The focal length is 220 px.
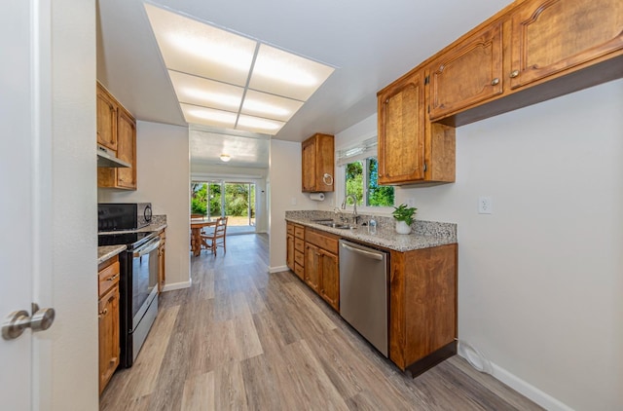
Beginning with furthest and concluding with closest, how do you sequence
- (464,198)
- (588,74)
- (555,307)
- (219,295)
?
(219,295), (464,198), (555,307), (588,74)

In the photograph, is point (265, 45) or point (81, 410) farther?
point (265, 45)

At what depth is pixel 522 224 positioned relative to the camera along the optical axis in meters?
1.42

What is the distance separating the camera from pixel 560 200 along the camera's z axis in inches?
49.8

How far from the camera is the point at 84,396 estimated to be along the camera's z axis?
34.9 inches

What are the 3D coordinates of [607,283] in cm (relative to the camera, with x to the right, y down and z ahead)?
(153, 40, 113)

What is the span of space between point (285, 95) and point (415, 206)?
173 centimetres

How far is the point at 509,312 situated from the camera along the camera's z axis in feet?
4.88

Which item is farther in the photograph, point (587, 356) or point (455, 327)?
point (455, 327)

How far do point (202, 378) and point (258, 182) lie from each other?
6668mm

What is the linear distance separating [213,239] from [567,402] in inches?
203

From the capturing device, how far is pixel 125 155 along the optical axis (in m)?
2.52

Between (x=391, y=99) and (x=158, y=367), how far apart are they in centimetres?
289

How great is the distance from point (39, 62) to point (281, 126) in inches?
102

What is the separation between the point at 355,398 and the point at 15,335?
1.59m

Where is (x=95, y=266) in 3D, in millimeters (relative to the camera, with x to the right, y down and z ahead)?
(-983, 277, 997)

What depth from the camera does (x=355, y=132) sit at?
3.04 metres

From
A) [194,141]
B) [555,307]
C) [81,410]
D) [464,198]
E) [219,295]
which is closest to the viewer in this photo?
[81,410]

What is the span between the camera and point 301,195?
13.0 ft

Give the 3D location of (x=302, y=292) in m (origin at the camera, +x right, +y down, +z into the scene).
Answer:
(-0.12, 1.16, 2.92)

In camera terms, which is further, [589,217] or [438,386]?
[438,386]

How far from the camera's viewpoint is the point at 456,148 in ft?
5.93

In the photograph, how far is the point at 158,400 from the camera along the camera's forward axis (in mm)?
1352
